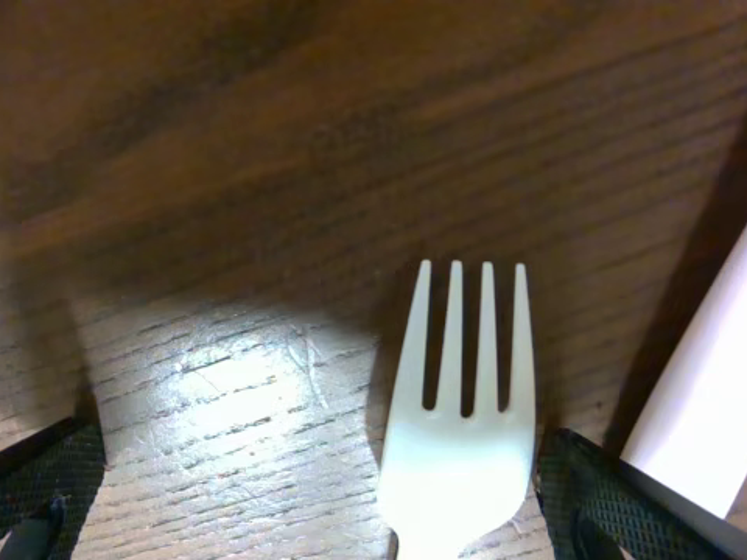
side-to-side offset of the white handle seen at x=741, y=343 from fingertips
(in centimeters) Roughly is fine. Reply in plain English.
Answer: The side-to-side move that centers the gripper on the white handle seen at x=741, y=343 is 7 cm right.
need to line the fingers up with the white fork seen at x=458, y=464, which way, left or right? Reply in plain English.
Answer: Relative to the gripper, the white fork seen at x=458, y=464 is on the right.
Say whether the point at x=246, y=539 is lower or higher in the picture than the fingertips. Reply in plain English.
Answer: In the picture, the point at x=246, y=539 appears lower than the fingertips.
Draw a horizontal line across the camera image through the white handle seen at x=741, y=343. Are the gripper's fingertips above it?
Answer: No.
